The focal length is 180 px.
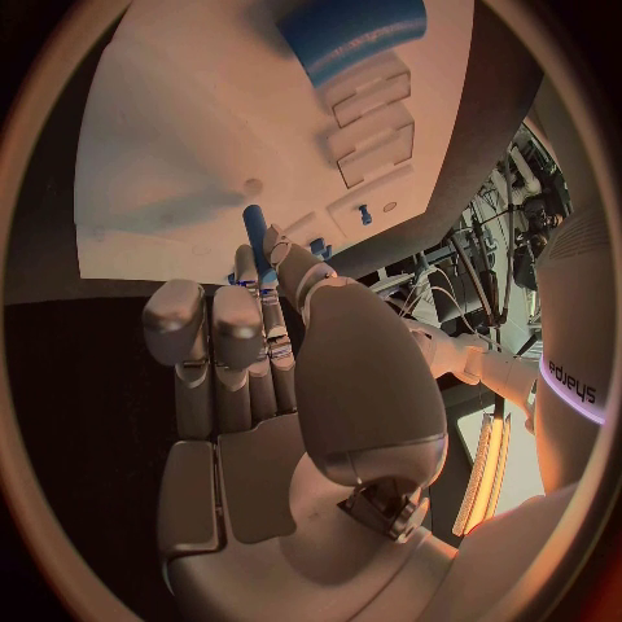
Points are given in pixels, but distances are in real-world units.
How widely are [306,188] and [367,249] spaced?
0.29 meters

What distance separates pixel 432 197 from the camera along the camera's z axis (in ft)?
0.78

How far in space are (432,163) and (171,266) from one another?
0.36 meters

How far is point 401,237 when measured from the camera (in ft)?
1.30

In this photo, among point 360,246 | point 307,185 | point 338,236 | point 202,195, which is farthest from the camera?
point 360,246

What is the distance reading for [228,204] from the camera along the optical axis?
146 mm

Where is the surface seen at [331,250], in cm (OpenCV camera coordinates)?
(4.2, -8.3, 29.2)

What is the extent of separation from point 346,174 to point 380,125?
4.5 cm

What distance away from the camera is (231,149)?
9.8 centimetres

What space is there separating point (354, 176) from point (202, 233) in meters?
0.16

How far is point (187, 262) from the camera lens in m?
0.20

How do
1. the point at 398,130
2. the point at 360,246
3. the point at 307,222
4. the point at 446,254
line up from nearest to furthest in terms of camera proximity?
the point at 398,130 → the point at 307,222 → the point at 360,246 → the point at 446,254

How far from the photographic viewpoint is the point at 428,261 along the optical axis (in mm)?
1146

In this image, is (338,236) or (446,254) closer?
(338,236)

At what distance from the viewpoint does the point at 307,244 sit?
0.26 meters

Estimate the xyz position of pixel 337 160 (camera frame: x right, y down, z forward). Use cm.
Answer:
(2.4, -9.3, 11.4)

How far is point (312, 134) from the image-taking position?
0.351 ft

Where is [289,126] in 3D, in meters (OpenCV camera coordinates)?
(-0.012, -0.104, 0.096)

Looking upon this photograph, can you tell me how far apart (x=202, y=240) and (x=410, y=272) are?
5.664 feet

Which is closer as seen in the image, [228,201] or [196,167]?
[196,167]

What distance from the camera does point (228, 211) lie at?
0.15 metres

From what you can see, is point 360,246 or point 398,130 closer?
point 398,130

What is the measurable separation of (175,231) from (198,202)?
4.3cm
